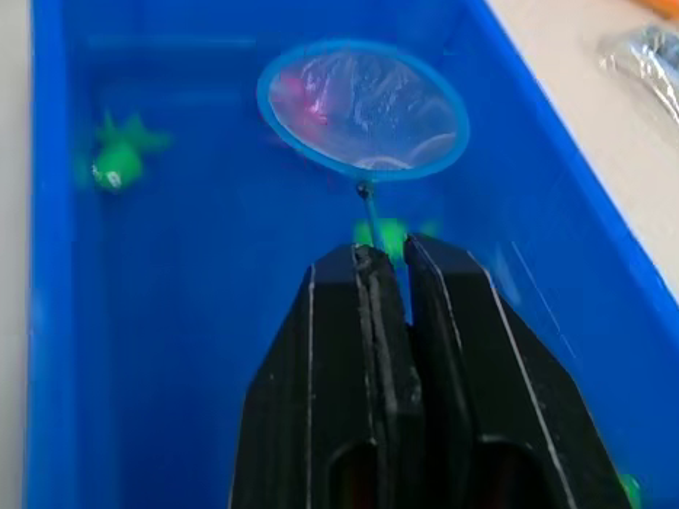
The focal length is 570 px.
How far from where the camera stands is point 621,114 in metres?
0.34

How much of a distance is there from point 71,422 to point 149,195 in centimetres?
11.0

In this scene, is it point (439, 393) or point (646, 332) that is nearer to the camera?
point (439, 393)

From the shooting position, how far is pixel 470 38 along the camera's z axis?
0.805 feet

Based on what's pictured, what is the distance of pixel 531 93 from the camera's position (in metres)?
0.22

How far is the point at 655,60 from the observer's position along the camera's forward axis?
14.50 inches

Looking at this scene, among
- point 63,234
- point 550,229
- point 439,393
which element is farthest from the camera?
point 550,229

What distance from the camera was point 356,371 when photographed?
0.204 ft

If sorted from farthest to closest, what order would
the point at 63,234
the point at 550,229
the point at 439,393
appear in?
the point at 550,229
the point at 63,234
the point at 439,393

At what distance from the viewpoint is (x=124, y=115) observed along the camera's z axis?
0.24 metres

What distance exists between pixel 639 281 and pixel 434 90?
92mm

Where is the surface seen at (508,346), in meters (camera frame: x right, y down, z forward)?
(0.019, 0.011, 0.066)

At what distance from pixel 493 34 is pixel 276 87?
107 mm

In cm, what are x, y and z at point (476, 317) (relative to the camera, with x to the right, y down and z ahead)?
(1.6, 0.8, 6.8)

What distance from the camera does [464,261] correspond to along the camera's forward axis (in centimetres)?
7.8

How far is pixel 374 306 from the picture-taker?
0.07 meters

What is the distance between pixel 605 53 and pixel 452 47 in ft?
0.60

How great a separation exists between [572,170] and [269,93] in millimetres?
111

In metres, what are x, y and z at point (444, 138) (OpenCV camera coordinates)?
(0.034, -0.038, 0.183)

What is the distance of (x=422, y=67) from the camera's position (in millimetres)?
196

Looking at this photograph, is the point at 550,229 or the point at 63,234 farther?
the point at 550,229

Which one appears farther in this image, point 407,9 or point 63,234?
point 407,9
